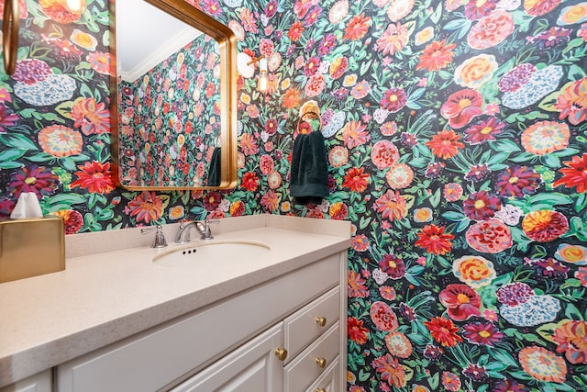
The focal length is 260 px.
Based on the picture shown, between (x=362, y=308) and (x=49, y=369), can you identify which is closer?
(x=49, y=369)

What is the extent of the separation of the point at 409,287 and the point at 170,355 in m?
0.87

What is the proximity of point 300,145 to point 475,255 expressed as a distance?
2.71 feet

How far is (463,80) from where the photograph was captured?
0.90 meters

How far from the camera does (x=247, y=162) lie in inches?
54.2

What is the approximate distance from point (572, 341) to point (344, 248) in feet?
2.41

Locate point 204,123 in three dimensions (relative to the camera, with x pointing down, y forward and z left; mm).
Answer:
(-339, 1197, 419)

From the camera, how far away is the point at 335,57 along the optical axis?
3.95ft

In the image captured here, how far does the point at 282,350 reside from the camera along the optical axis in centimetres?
77

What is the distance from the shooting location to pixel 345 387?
3.85 feet

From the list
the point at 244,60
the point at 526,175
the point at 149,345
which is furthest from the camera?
the point at 244,60

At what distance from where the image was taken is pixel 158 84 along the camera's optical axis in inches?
40.4

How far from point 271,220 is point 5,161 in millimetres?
1044

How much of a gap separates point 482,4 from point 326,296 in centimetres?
118

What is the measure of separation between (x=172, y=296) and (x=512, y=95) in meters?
1.12

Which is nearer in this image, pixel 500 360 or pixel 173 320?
pixel 173 320

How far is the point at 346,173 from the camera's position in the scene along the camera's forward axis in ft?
3.86

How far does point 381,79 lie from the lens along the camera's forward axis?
3.51 ft

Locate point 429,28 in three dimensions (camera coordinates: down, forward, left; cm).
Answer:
(-63, 97, -51)

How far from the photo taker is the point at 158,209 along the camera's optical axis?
1.03 metres

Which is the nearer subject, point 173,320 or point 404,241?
point 173,320

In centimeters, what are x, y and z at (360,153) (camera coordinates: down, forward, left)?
(-19, 113, -30)

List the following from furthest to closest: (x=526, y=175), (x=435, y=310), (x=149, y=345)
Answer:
(x=435, y=310), (x=526, y=175), (x=149, y=345)
